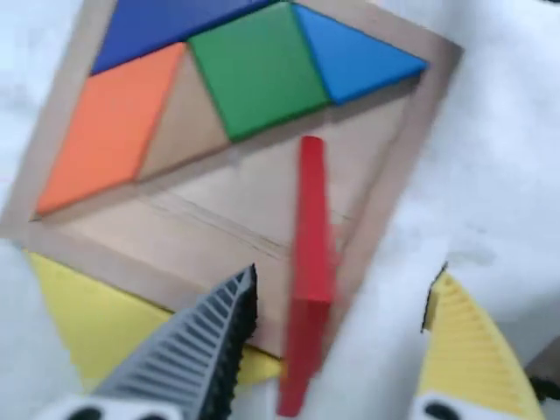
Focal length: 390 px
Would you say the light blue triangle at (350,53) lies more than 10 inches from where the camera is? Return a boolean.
false
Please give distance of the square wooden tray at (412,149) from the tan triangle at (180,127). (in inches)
3.2 inches
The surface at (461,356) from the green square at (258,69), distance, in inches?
4.1 inches
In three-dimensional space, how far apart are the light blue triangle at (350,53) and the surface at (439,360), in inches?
3.9 inches
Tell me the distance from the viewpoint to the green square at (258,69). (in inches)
5.3 inches
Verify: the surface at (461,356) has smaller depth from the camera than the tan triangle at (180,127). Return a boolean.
true
